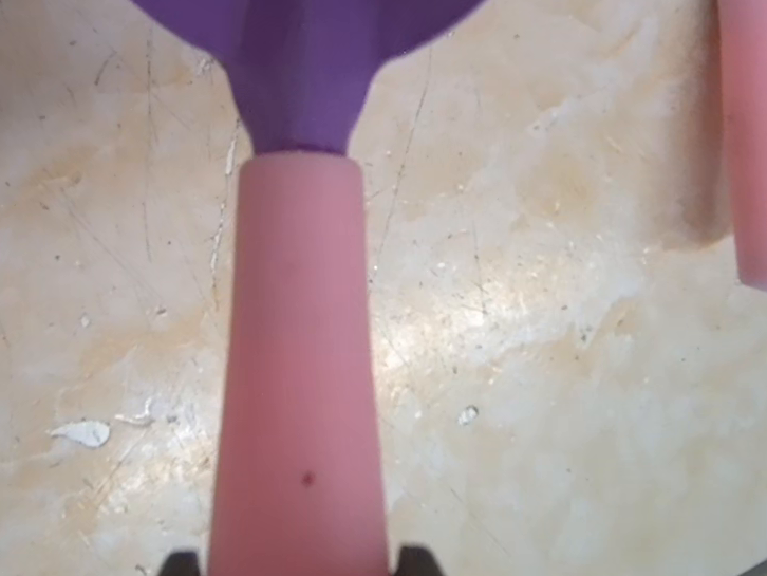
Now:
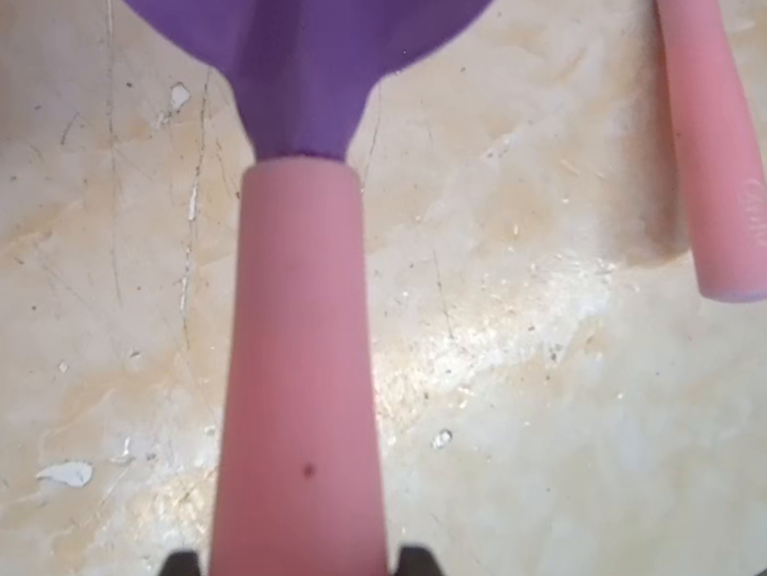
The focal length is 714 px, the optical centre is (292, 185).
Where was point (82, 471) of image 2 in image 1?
[99, 431]
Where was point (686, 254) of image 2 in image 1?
[724, 240]
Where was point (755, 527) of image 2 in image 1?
[763, 516]
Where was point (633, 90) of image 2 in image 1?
[683, 70]
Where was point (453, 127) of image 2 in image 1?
[502, 95]
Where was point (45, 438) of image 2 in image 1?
[62, 394]
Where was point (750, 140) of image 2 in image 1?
out of view
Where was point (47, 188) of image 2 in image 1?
[77, 131]
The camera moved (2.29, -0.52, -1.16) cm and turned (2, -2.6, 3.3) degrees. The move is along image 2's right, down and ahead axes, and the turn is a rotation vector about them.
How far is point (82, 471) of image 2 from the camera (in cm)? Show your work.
Match in image 1: (99, 431)
Lens distortion: small, but non-square pixels can throw off triangulation
Depth ≈ 23.3 cm
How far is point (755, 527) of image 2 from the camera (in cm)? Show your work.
Match in image 1: (763, 516)
Lens distortion: small, but non-square pixels can throw off triangulation
Depth ≈ 27.6 cm
